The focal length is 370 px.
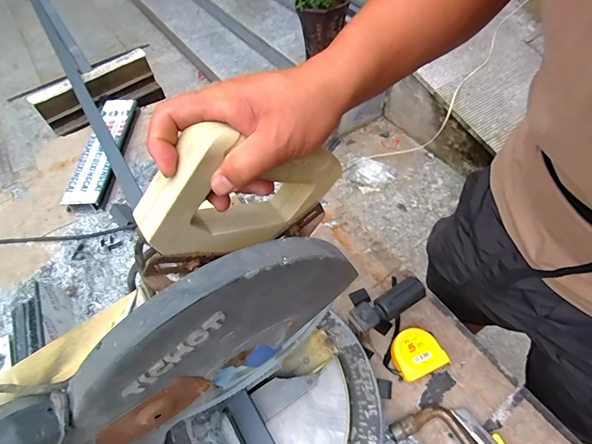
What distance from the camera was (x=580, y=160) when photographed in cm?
28.0

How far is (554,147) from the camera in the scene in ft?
1.00

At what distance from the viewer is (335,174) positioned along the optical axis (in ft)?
1.26

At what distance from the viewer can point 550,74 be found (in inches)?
10.71

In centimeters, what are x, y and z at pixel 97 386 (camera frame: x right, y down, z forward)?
(-12.6, 10.4, 23.3)

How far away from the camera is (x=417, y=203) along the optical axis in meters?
1.58

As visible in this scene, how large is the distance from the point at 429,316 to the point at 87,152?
785 mm

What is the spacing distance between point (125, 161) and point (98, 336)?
60.6cm

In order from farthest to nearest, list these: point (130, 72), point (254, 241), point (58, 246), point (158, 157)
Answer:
point (130, 72), point (58, 246), point (254, 241), point (158, 157)

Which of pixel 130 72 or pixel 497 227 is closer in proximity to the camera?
pixel 497 227

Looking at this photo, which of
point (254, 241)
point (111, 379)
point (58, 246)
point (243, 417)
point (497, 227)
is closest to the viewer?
point (111, 379)

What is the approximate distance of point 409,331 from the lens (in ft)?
1.79

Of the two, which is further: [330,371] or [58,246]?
[58,246]

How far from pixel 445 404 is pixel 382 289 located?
18.8 centimetres

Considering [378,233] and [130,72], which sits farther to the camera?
[378,233]

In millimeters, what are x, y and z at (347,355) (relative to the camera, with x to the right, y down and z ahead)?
(73, 188, 516)

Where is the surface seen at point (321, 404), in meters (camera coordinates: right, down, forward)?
(0.032, 0.231, 0.464)

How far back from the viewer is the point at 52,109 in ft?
3.10

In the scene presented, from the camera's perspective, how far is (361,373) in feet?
1.64

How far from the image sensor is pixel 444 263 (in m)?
0.74

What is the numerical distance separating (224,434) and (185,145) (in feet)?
1.03

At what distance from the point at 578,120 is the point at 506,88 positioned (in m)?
1.58

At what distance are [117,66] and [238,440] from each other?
38.36 inches
